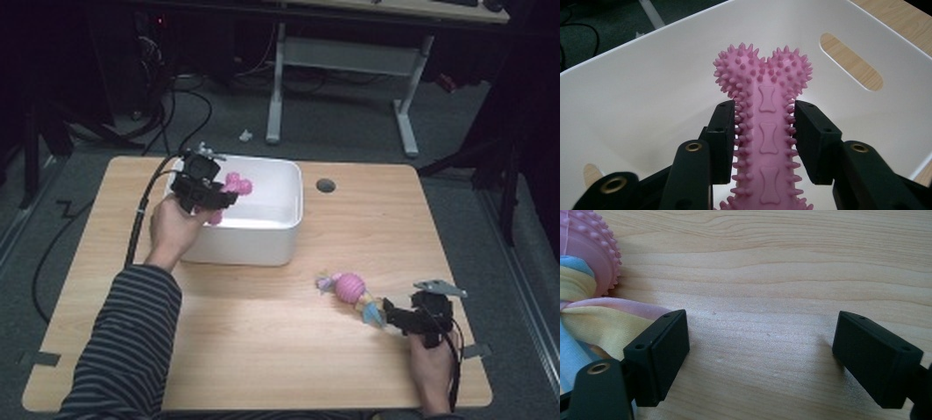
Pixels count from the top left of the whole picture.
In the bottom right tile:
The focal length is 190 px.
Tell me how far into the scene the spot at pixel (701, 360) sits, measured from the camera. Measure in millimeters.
It's about 97 millimeters away.
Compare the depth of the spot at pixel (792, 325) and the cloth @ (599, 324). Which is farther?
The spot at pixel (792, 325).
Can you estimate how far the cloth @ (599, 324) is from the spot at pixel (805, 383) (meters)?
Roughly 0.092 meters.
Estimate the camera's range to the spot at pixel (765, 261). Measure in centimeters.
12.8 centimeters or so.
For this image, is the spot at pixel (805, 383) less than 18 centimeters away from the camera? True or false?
true
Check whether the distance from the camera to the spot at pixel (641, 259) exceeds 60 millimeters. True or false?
true
